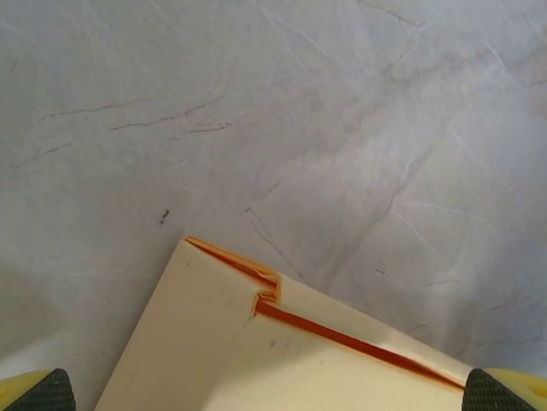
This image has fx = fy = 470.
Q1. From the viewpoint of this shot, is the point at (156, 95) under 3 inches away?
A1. No

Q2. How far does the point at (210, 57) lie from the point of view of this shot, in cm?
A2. I'd say 11 centimetres.

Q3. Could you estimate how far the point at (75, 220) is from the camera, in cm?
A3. Approximately 10 centimetres.

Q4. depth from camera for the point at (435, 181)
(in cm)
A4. Its depth is about 17 centimetres.

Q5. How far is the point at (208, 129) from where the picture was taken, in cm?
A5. Estimated at 12 centimetres.

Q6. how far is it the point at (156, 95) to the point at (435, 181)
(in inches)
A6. I get 4 inches.

